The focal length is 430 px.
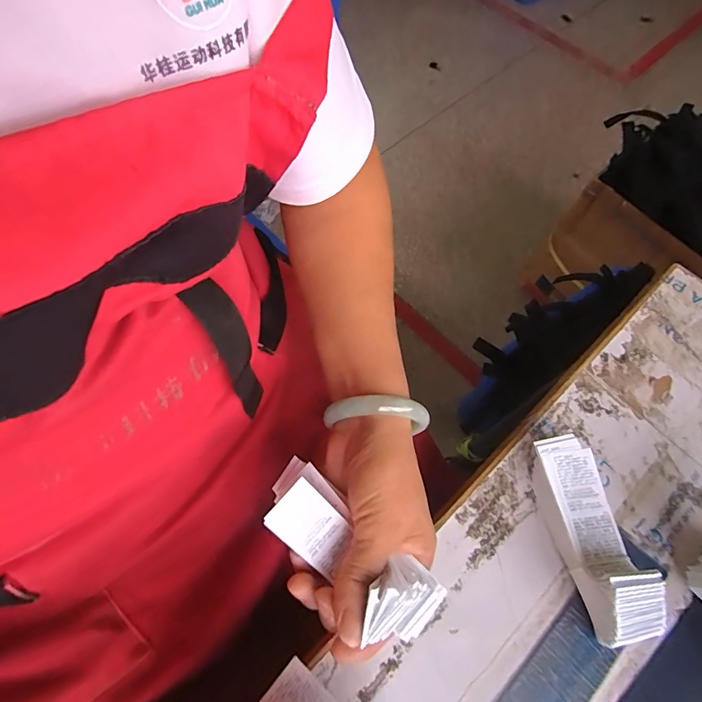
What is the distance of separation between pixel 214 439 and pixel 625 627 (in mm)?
269

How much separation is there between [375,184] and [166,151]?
0.634ft

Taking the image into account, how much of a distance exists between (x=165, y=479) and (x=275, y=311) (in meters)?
0.15

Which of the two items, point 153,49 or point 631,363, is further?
point 631,363

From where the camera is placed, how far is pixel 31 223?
0.465ft

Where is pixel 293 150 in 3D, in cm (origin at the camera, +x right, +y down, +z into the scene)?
(-3.1, -10.8, 23.4)

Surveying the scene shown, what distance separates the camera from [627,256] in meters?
0.93

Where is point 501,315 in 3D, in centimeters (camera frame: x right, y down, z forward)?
(41.7, -9.9, 120.9)

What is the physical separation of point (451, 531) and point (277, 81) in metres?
0.29

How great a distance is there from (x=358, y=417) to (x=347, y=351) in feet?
0.15

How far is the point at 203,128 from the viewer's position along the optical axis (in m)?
0.18

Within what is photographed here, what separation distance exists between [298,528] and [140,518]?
0.10 meters

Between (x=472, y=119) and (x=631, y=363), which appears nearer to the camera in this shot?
(x=631, y=363)

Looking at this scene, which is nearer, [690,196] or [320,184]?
[320,184]

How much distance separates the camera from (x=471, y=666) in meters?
0.27

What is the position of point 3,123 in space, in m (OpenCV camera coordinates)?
(-0.121, -0.079, 0.150)

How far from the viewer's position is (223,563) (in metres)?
0.30

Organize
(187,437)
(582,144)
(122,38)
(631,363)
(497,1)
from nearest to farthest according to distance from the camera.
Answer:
1. (122,38)
2. (187,437)
3. (631,363)
4. (582,144)
5. (497,1)

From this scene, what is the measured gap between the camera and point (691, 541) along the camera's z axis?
11.98 inches

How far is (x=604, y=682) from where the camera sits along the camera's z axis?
271 millimetres

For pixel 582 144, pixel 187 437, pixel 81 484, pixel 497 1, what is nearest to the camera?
pixel 81 484

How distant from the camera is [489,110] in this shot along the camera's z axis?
1.55m

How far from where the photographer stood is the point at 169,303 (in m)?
0.24
